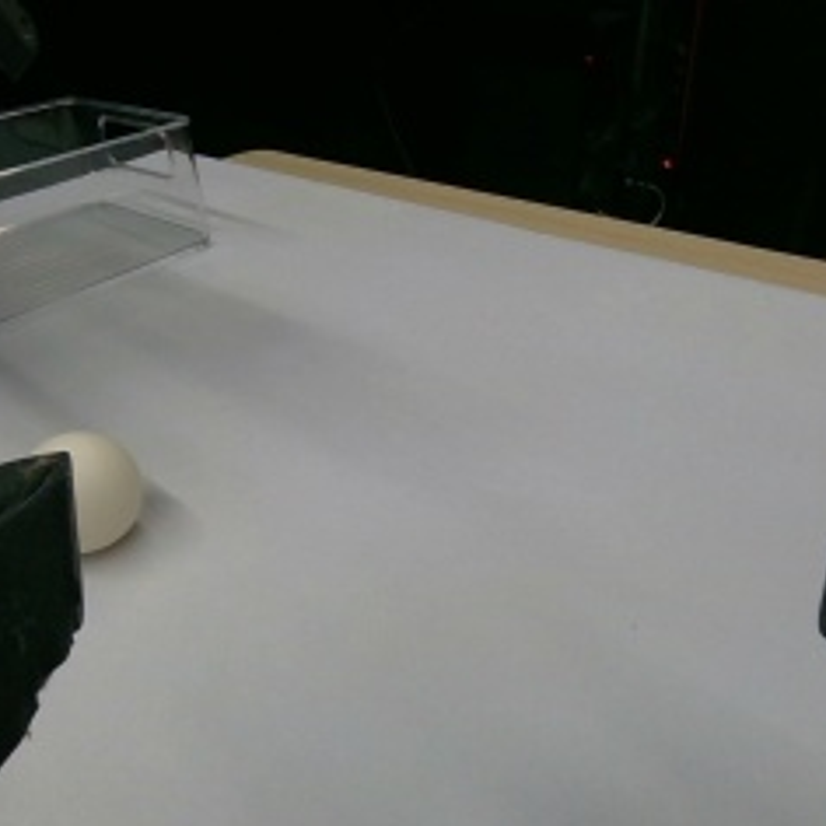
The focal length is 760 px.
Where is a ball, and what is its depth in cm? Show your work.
Position in the image: (92, 491)
Edges: (74, 430), (121, 536)
Size in the image = √((121 - 74)² + (536 - 430)²) = 116 px
Physical size ≈ 3.7 cm
Distance = focal length × physical size / size in the image = 760 × 3.7 / 116 = 24.2 cm
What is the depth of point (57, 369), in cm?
36.9
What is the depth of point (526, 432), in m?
0.295
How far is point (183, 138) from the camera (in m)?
0.455
